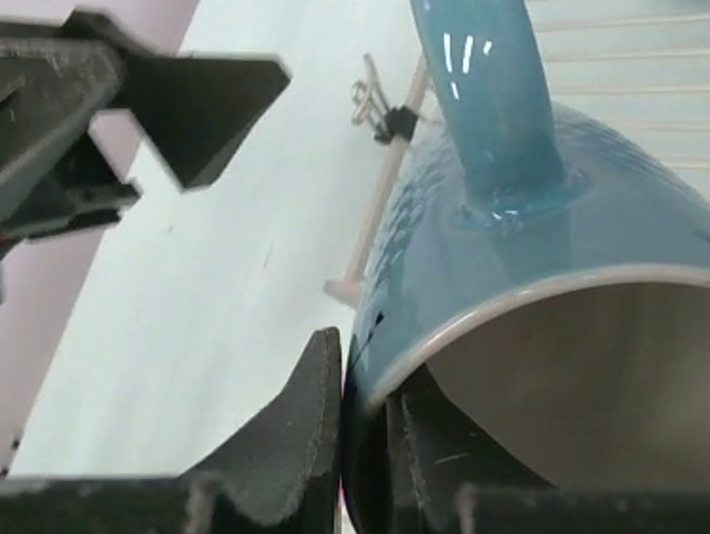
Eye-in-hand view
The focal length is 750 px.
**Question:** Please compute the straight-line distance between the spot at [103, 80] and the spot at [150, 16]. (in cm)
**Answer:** 69.3 cm

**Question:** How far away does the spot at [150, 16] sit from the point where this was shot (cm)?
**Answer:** 85.5 cm

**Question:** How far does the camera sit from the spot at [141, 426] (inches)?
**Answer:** 25.2 in

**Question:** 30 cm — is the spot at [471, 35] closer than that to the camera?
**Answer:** yes

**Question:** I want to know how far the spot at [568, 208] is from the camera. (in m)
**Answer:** 0.116 m

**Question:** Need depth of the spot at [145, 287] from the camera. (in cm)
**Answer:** 70.2 cm

